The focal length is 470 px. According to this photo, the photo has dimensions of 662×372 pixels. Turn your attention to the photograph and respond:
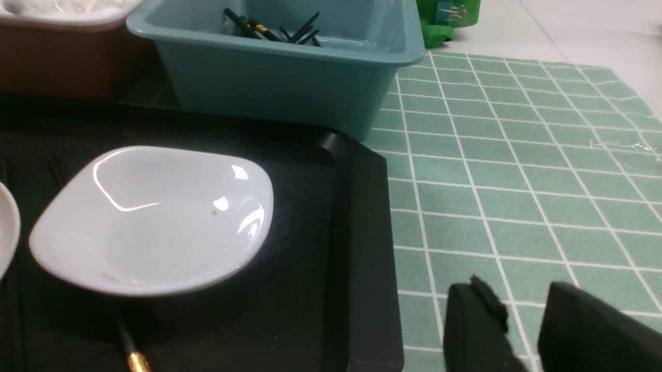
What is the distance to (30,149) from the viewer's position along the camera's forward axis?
38.5 cm

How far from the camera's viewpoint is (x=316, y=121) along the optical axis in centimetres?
42.8

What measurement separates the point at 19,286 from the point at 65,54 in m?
0.222

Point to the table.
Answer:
[517,181]

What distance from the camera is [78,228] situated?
288 millimetres

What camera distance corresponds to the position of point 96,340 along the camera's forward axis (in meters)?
0.255

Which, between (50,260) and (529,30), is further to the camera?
(529,30)

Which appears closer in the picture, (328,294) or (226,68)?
(328,294)

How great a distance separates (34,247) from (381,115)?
33.1 centimetres

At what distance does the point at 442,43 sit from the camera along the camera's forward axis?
672 mm

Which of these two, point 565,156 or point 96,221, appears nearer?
point 96,221

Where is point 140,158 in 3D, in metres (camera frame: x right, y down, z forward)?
(-0.135, -0.025, 0.319)

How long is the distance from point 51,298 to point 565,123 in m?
0.490

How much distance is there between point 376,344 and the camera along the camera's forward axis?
241 millimetres

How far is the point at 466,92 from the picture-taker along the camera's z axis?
548 mm

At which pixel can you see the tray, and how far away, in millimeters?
(357, 232), 306 millimeters

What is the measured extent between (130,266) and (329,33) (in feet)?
1.516

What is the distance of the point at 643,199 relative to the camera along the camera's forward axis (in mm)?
407

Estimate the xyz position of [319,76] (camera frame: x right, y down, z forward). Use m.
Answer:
(-0.018, -0.096, 0.382)
